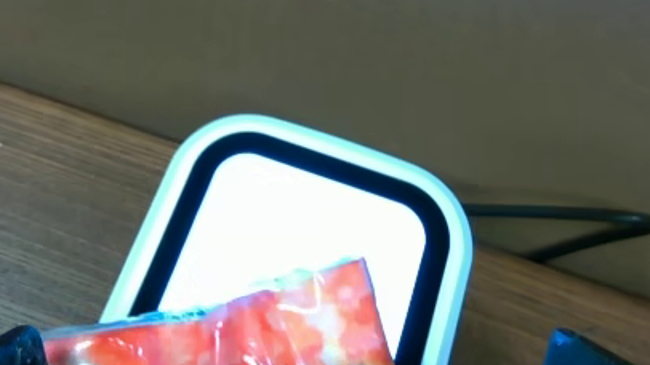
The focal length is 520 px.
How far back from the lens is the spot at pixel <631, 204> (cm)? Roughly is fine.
22 centimetres from the camera.
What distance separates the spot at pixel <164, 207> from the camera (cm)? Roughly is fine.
14 centimetres or so.
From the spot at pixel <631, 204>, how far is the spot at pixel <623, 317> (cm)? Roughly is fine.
Best guess: 6 centimetres.
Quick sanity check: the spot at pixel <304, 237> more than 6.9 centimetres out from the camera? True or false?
true
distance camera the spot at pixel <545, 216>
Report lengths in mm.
Looks like 229 millimetres.
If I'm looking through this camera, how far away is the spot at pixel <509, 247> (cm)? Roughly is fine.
Looks like 26 centimetres.
